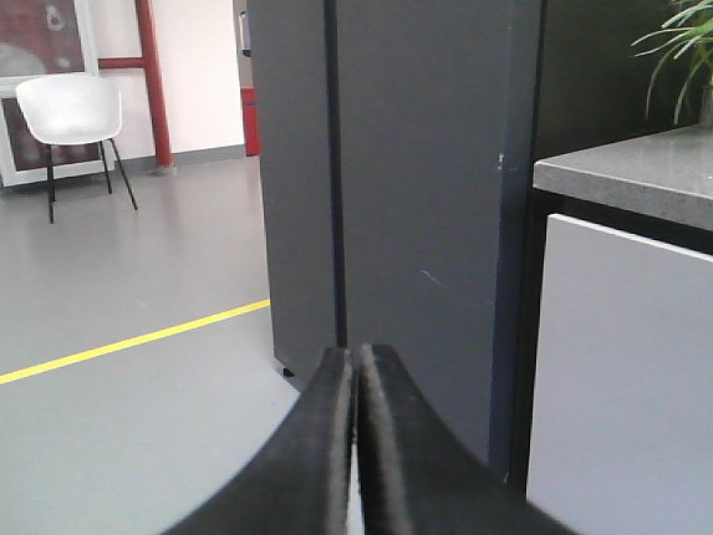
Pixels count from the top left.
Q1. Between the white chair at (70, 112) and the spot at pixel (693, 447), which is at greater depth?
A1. the white chair at (70, 112)

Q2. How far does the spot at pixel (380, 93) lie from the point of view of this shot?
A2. 116.3 cm

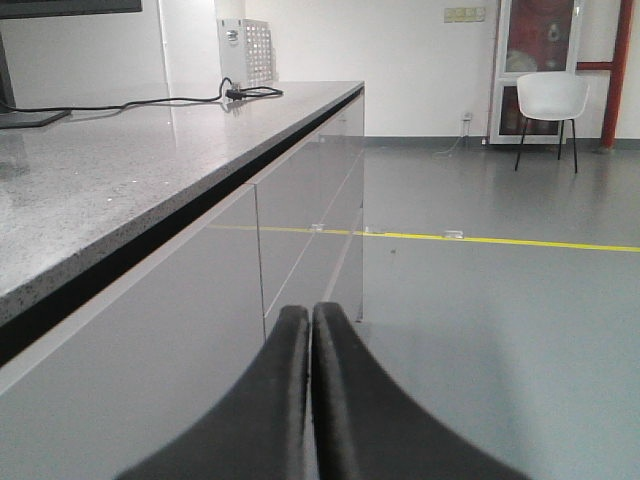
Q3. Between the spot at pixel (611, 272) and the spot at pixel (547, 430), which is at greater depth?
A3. the spot at pixel (611, 272)

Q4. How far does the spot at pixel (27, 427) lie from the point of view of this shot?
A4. 28.6 cm

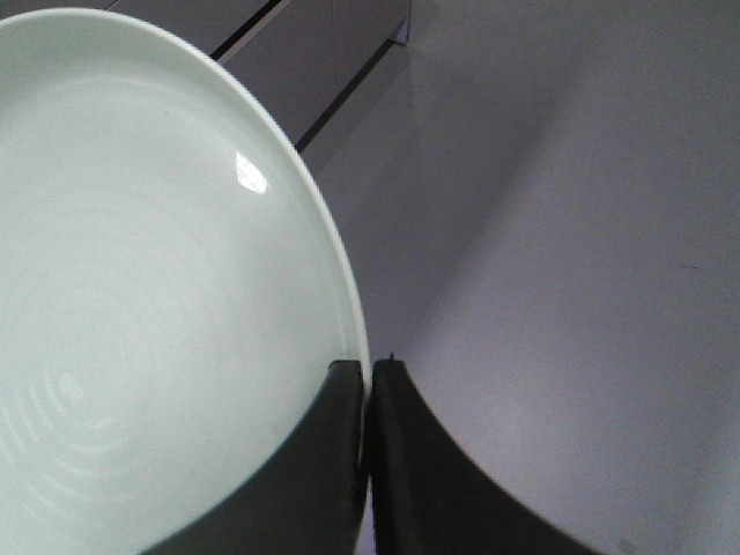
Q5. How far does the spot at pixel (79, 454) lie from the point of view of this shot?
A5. 15.6 cm

